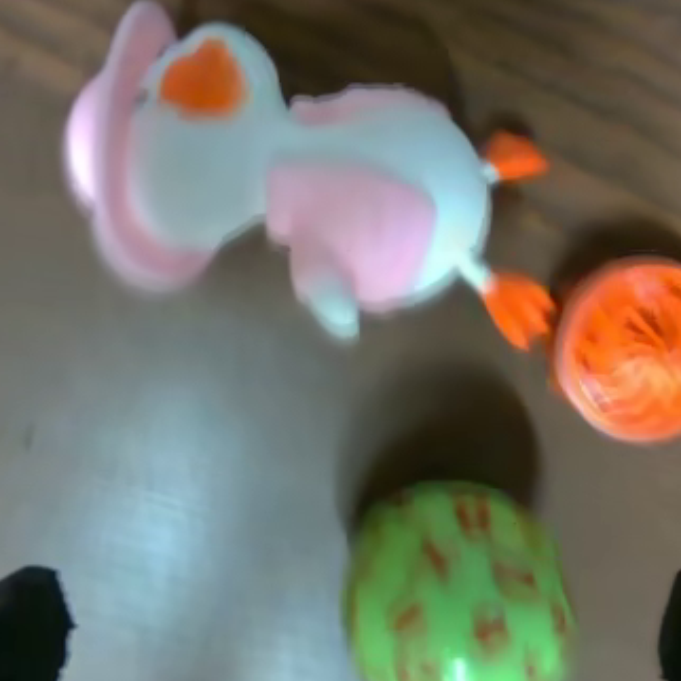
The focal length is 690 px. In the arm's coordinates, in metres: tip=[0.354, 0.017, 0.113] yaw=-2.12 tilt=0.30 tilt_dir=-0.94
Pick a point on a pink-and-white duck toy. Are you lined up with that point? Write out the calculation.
Pink-and-white duck toy: at (350, 170)
Going straight down, the gripper lands at: (301, 401)
Offset right in the image ≈ 0.009 m
Offset up in the image ≈ 0.066 m
Image right, in the arm's axes = (cos(yaw), sin(yaw)) = (cos(-2.12), sin(-2.12)) = (-0.522, -0.853)
Image up, in the arm's axes = (-sin(yaw), cos(yaw)) = (0.853, -0.522)
Move = offset right × image right + offset up × image up = 0.009 × (-0.522, -0.853) + 0.066 × (0.853, -0.522) = (0.052, -0.042) m
New position = tip + move = (0.354, 0.017) + (0.052, -0.042) = (0.406, -0.025) m
Distance to move = √(0.052² + (-0.042)²) = 0.067 m
Lined up (within 0.02 m)? 0.067 ≥ 0.02, so no
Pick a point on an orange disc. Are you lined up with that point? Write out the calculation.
Orange disc: at (646, 341)
Going straight down, the gripper lands at: (301, 401)
Offset right in the image ≈ 0.096 m
Offset up in the image ≈ 0.023 m
Image right, in the arm's axes = (cos(yaw), sin(yaw)) = (cos(-2.12), sin(-2.12)) = (-0.522, -0.853)
Image up, in the arm's axes = (-sin(yaw), cos(yaw)) = (0.853, -0.522)
Move = offset right × image right + offset up × image up = 0.096 × (-0.522, -0.853) + 0.023 × (0.853, -0.522) = (-0.030, -0.094) m
New position = tip + move = (0.354, 0.017) + (-0.030, -0.094) = (0.324, -0.077) m
Distance to move = √((-0.030)² + (-0.094)²) = 0.099 m
Lined up (within 0.02 m)? 0.099 ≥ 0.02, so no
